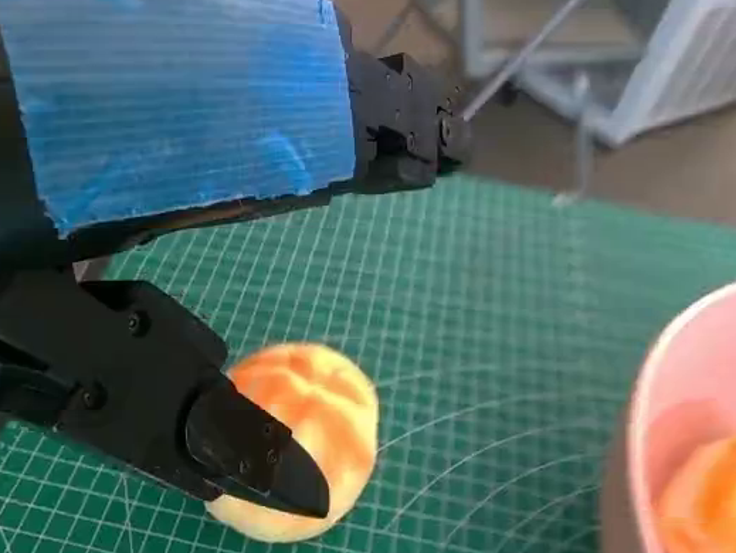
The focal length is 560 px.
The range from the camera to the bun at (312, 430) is 20.0 centimetres.
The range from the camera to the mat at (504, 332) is 30.4 centimetres.
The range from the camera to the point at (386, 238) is 34.0 centimetres.
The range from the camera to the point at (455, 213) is 36.1 centimetres.
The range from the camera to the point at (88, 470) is 23.2 centimetres.
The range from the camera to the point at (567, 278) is 33.4 centimetres.
